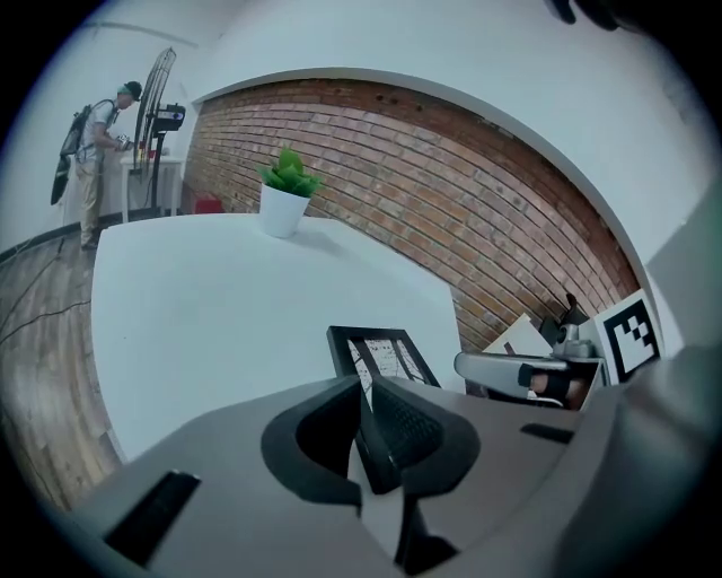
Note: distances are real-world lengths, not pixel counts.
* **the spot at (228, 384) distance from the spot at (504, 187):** 0.90 metres
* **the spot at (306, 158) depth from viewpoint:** 0.73 metres
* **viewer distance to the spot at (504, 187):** 0.49 metres
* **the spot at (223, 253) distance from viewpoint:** 0.22 metres
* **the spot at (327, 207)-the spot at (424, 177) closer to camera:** The spot at (424, 177)
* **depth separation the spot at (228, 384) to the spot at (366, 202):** 0.61 metres
